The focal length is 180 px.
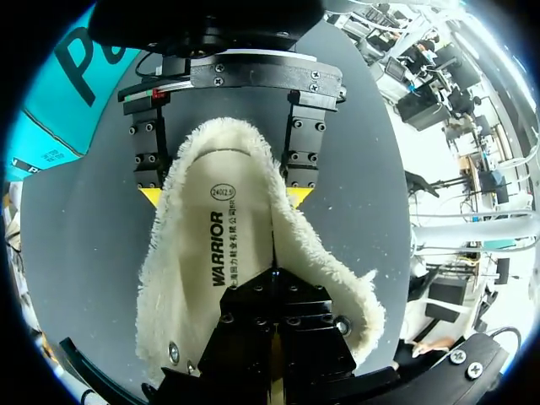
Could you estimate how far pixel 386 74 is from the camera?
102.6cm

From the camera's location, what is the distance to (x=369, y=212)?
187 millimetres

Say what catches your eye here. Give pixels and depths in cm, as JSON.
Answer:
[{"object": "insole", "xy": [228, 253], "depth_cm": 11.6}]

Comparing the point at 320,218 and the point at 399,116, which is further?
the point at 399,116

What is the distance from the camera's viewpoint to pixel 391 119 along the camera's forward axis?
145.3 cm

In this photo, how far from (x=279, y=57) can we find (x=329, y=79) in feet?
0.092

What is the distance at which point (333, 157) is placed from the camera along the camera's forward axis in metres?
0.180

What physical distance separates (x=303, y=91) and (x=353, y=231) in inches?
5.80

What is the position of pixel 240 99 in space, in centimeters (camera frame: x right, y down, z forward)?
(-3.6, -11.1, 15.6)

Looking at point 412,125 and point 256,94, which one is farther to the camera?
point 412,125

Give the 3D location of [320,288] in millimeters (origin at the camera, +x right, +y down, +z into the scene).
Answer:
(22, 40, 80)

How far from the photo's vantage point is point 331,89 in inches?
2.98

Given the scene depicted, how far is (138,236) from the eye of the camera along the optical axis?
0.376 feet

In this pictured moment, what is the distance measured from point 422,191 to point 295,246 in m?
1.071

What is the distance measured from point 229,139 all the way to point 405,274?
0.288m

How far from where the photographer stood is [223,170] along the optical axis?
11.8 cm

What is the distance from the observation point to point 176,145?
132mm

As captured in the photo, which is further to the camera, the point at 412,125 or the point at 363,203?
the point at 412,125
